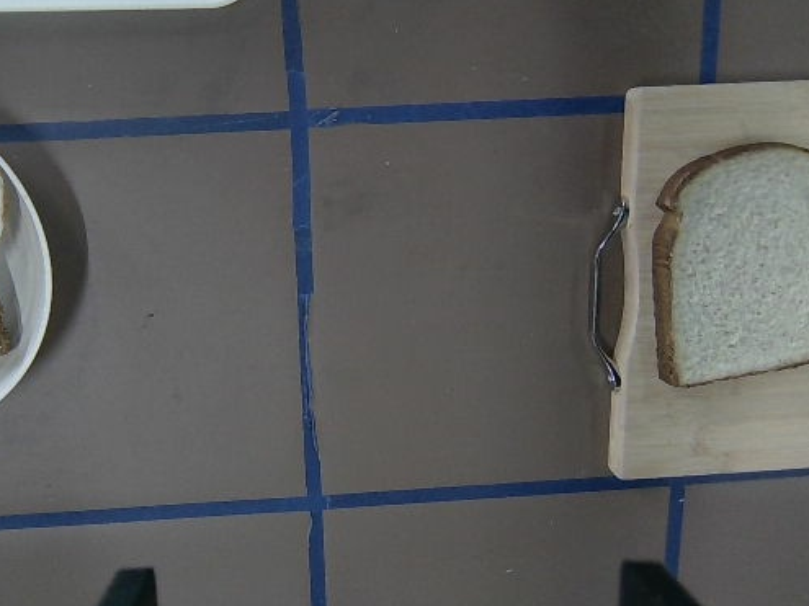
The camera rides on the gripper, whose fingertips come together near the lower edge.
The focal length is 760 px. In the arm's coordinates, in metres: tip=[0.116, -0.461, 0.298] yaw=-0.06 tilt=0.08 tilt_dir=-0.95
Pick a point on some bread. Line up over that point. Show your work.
Bread: at (746, 237)
Going straight down, the gripper lands at: (323, 318)
Gap right in the picture: about 0.244 m
Gap up in the picture: about 0.044 m
Picture right, in the arm's axes = (cos(yaw), sin(yaw)) = (cos(-0.06), sin(-0.06)) = (0.998, -0.060)
Picture up, in the arm's axes = (-sin(yaw), cos(yaw)) = (0.060, 0.998)
Move = gap right * picture right + gap up * picture up = 0.244 * (0.998, -0.060) + 0.044 * (0.060, 0.998) = (0.246, 0.029) m
Target = tip + move = (0.116, -0.461) + (0.246, 0.029) = (0.362, -0.432) m
Length of the move = sqrt(0.246^2 + 0.029^2) = 0.248 m
Already lined up (within 0.02 m)? 0.248 >= 0.02, so no
